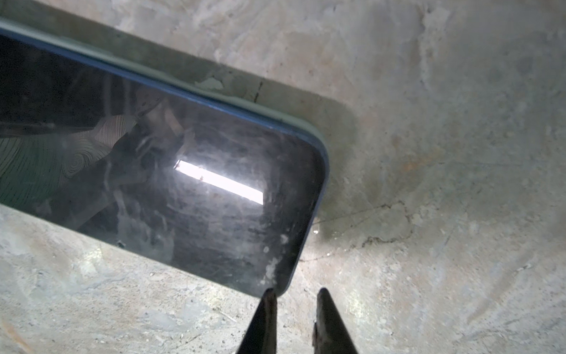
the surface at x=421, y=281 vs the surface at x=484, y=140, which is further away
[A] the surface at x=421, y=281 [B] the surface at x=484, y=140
[A] the surface at x=421, y=281
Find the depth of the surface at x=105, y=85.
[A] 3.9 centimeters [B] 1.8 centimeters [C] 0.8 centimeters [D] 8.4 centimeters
[D] 8.4 centimeters
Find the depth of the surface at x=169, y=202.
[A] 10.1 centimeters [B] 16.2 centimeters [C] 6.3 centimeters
[A] 10.1 centimeters
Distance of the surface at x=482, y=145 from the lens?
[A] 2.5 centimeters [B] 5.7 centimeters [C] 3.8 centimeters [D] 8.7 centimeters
[D] 8.7 centimeters
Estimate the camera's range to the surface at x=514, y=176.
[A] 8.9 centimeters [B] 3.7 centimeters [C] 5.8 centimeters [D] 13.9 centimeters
[A] 8.9 centimeters
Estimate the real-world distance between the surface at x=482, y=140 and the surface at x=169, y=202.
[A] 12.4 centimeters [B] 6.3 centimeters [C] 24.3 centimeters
[A] 12.4 centimeters
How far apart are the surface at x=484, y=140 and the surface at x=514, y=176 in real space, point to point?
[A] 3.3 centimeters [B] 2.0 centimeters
[B] 2.0 centimeters
